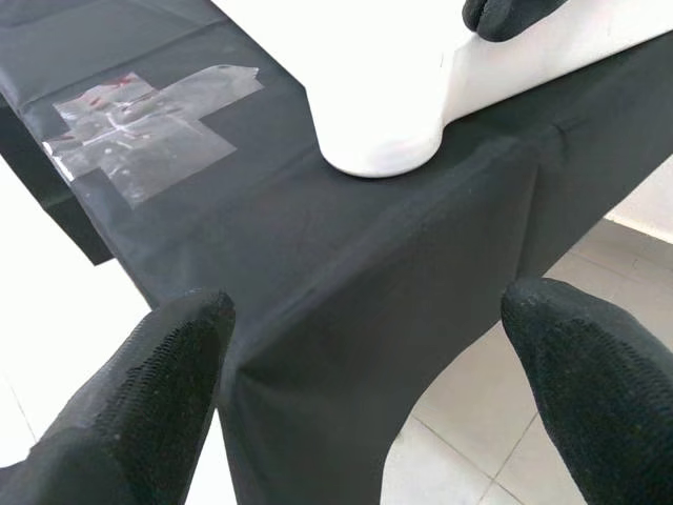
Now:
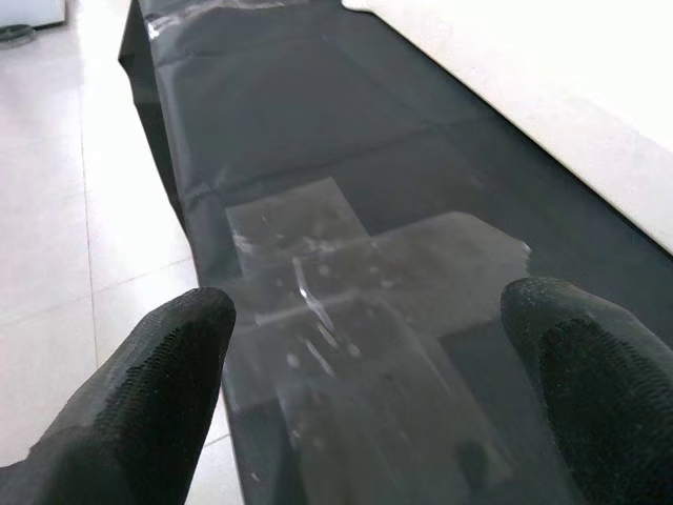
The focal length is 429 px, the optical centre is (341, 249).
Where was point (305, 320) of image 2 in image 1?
[116, 134]
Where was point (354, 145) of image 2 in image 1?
[146, 50]
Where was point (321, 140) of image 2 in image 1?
[120, 52]
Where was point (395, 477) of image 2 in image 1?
[169, 170]
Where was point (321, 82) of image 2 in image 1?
[117, 20]
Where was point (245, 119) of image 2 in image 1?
[58, 52]
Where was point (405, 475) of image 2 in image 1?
[174, 168]
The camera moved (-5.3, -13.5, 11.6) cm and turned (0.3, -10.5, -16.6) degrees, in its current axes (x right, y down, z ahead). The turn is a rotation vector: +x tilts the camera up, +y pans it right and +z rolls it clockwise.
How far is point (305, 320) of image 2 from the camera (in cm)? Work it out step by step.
In image 1: (116, 134)
Lens distortion: small
Without the rotation = (116, 134) rotated by (-0.3, 10.5, 16.6) degrees = (245, 99)
Disparity in y = 99 - 320 = -221 px
Pixels from centre = 99 - 249 = -150 px
Depth = (focal length × move down - pixels from centre × move ahead) / disparity = (429 × (-13.5) - (-150) × 11.6) / (-221) = (-5791.5 - (-1740)) / (-221) = -4051.5 / (-221) = 18.3 cm
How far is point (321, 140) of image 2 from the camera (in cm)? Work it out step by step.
In image 1: (120, 52)
Lens distortion: small
Without the rotation = (120, 52) rotated by (-0.3, 10.5, 16.6) degrees = (270, 26)
Disparity in y = 26 - 140 = -114 px
Pixels from centre = 26 - 249 = -223 px
Depth = (focal length × move down - pixels from centre × move ahead) / disparity = (429 × (-13.5) - (-223) × 11.6) / (-114) = (-5791.5 - (-2586.8)) / (-114) = -3204.7 / (-114) = 28.1 cm
